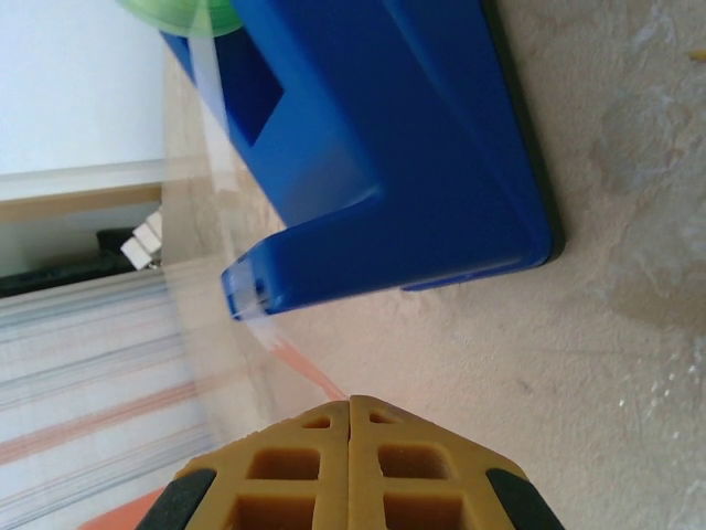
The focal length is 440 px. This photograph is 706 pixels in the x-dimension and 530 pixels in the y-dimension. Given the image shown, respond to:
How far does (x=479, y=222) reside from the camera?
0.089 m

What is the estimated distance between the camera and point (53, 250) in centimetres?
343.6

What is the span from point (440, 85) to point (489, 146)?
16 mm

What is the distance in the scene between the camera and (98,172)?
0.671m

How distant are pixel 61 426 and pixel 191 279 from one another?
0.442 m

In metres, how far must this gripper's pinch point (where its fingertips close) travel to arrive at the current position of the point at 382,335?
0.090

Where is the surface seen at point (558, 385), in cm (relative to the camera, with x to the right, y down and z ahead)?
(5.3, 3.2, 11.1)

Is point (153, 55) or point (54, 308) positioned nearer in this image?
point (153, 55)

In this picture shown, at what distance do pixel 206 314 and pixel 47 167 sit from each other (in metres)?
0.328

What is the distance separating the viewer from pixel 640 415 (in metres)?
0.094

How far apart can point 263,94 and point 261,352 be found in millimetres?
277

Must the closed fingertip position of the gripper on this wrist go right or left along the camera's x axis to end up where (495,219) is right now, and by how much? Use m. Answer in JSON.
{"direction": "right", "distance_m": 0.030}

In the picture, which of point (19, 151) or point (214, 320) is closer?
point (214, 320)

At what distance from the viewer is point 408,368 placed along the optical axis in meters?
0.170

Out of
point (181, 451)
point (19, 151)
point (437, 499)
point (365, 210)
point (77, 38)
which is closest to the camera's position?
point (437, 499)

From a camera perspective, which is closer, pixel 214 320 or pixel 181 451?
pixel 214 320

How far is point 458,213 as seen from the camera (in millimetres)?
88

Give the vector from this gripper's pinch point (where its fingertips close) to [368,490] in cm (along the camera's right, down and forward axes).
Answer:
(0.2, -0.3, -3.5)

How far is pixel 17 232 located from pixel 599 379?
416.7 centimetres

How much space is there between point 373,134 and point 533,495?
0.064 m

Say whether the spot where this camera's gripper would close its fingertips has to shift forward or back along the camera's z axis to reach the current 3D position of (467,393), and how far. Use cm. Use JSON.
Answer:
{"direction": "forward", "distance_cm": 4.9}

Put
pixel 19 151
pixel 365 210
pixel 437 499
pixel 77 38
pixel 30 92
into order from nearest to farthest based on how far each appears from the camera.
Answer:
pixel 437 499 → pixel 365 210 → pixel 77 38 → pixel 30 92 → pixel 19 151

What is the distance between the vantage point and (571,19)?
0.289 feet

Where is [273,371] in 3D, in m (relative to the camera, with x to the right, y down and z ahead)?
(-0.061, 0.086, 0.341)

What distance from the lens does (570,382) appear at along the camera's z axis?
10.7cm

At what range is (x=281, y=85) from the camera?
0.088 meters

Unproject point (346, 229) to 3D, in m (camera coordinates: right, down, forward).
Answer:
(-0.001, -0.006, 0.079)
